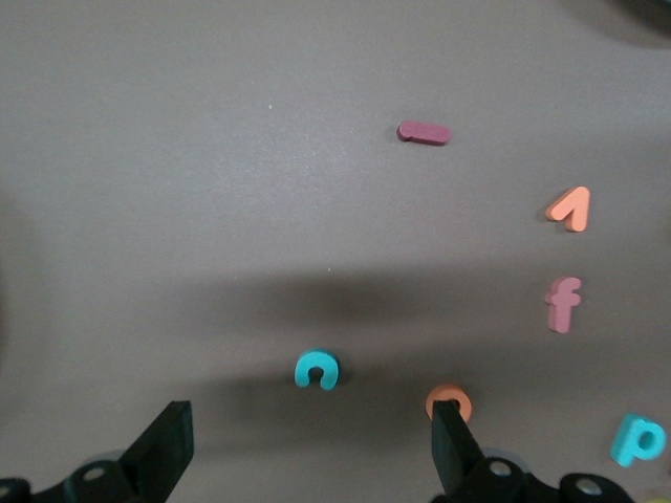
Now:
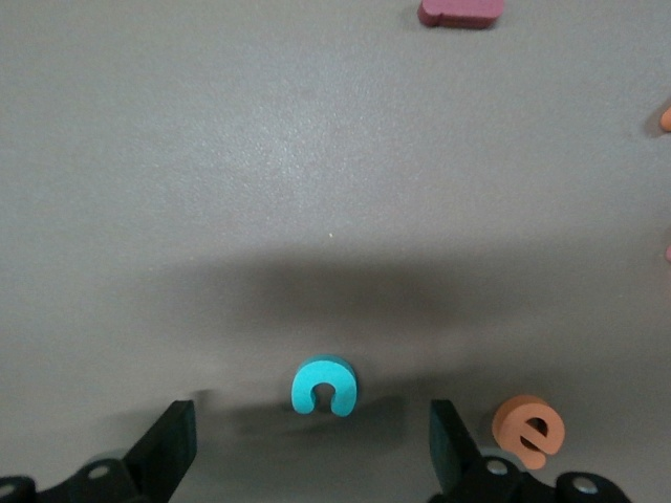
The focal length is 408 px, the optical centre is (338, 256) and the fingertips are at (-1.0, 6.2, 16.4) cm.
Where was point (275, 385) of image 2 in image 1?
[282, 366]
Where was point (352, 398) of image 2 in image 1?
[335, 378]
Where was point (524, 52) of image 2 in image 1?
[463, 162]
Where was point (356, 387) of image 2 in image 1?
[338, 371]
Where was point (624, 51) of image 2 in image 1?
[526, 167]
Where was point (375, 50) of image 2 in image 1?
[368, 149]
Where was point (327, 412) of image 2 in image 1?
[317, 386]
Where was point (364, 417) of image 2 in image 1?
[341, 390]
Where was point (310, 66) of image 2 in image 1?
[326, 154]
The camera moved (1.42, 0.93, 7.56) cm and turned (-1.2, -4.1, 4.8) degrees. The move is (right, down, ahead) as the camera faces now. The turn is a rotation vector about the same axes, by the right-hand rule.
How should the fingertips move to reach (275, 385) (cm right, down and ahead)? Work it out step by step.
In image 1: (282, 366)
Lens distortion: small
Without the rotation = (282, 366) rotated by (1.2, 4.1, -4.8) degrees = (321, 359)
Parallax in x = 321 − 275 = 46 px
Pixels from centre = 321 − 338 = -17 px
Depth = (focal length × move right − pixels from centre × move ahead) ÷ parallax = (408 × 1.42 − (-17) × 7.56) ÷ 46 = (579.36 − (-128.52)) ÷ 46 = 707.88 ÷ 46 = 15.4 cm
Right of the camera = (x − centre x) × depth ÷ focal length = (275 − 338) × 15.4 ÷ 408 = -2.4 cm
Down from the camera = (y − centre y) × depth ÷ focal length = (385 − 256) × 15.4 ÷ 408 = 4.9 cm
Offset = (right, down, depth) − fingertips = (-2.4, 4.9, 15.4) − (-1.0, 6.2, 16.4) = (-1.4, -1.3, -1.0) cm
Is that point where the fingertips would close? maybe
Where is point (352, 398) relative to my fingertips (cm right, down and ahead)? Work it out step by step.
In image 1: (335, 378)
Lens distortion: small
Without the rotation = (335, 378) rotated by (1.2, 4.1, -4.8) degrees = (374, 368)
Parallax in y = 368 − 398 = -30 px
Pixels from centre = 368 − 256 = 112 px
Depth = (focal length × move down − pixels from centre × move ahead) ÷ parallax = (408 × 0.93 − 112 × 7.56) ÷ (-30) = (379.44 − 846.72) ÷ (-30) = -467.28 ÷ (-30) = 15.6 cm
Right of the camera = (x − centre x) × depth ÷ focal length = (352 − 338) × 15.6 ÷ 408 = 0.5 cm
Down from the camera = (y − centre y) × depth ÷ focal length = (398 − 256) × 15.6 ÷ 408 = 5.4 cm
Offset = (right, down, depth) − fingertips = (0.5, 5.4, 15.6) − (-1.0, 6.2, 16.4) = (1.5, -0.8, -0.8) cm
Is that point where the fingertips would close? yes
